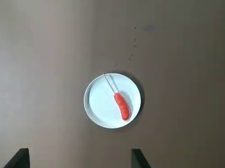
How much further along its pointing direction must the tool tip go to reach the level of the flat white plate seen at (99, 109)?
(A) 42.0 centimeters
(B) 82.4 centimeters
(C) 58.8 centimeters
A
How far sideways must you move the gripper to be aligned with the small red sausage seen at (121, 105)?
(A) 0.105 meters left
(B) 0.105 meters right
B
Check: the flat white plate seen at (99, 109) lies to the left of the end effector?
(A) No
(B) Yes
A
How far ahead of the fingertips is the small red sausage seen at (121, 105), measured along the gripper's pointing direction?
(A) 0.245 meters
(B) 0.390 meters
B
